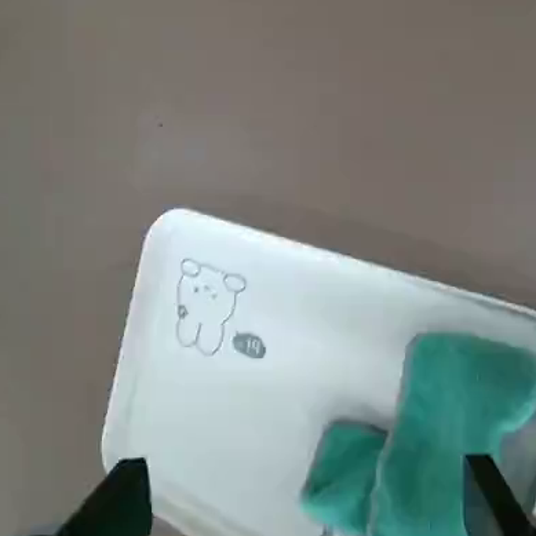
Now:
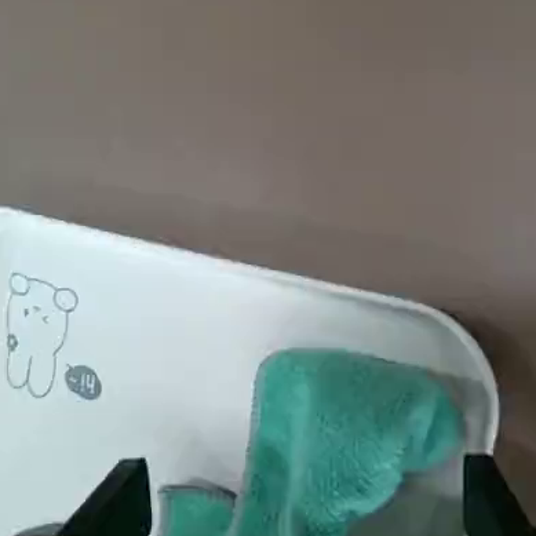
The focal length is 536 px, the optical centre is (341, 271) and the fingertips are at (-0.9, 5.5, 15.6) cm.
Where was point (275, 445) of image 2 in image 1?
[424, 395]
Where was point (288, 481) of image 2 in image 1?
[436, 419]
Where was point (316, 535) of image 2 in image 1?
[462, 452]
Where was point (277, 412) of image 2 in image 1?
[423, 373]
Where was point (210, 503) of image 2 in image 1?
[359, 434]
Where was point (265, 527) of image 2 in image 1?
[418, 447]
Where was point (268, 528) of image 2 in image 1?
[420, 447]
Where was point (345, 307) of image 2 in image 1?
[469, 305]
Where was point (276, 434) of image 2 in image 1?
[424, 388]
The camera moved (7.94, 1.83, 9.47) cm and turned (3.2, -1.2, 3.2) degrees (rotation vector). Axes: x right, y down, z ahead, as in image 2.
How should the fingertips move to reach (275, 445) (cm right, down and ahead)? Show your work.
Same point in image 1: (424, 395)
Lens distortion: small
Corrected for the turn = (424, 395) rotated by (-3.2, 1.2, -3.2) degrees = (445, 422)
Shift in x = 445 - 275 = 170 px
Pixels from centre = 445 - 341 = 104 px
Depth = (focal length * move right - pixels from centre * move ahead) / shift = (536 * 7.94 - 104 * 9.47) / 170 = (4255.84 - 984.88) / 170 = 3270.96 / 170 = 19.2 cm
Right of the camera = (x - centre x) * depth / focal length = (275 - 341) * 19.2 / 536 = -2.4 cm
Down from the camera = (y - centre y) * depth / focal length = (445 - 271) * 19.2 / 536 = 6.2 cm
Offset = (right, down, depth) - fingertips = (-2.4, 6.2, 19.2) - (-0.9, 5.5, 15.6) = (-1.5, 0.7, 3.6) cm
Would the fingertips close on that exact spot? no
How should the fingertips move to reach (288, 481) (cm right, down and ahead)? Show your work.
Same point in image 1: (436, 419)
Lens distortion: small
Corrected for the turn = (436, 419) rotated by (-3.2, 1.2, -3.2) degrees = (458, 446)
Shift in x = 458 - 288 = 170 px
Pixels from centre = 458 - 341 = 117 px
Depth = (focal length * move right - pixels from centre * move ahead) / shift = (536 * 7.94 - 117 * 9.47) / 170 = (4255.84 - 1107.99) / 170 = 3147.85 / 170 = 18.5 cm
Right of the camera = (x - centre x) * depth / focal length = (288 - 341) * 18.5 / 536 = -1.8 cm
Down from the camera = (y - centre y) * depth / focal length = (481 - 271) * 18.5 / 536 = 7.2 cm
Offset = (right, down, depth) - fingertips = (-1.8, 7.2, 18.5) - (-0.9, 5.5, 15.6) = (-0.9, 1.7, 2.9) cm
Would the fingertips close on that exact spot? no
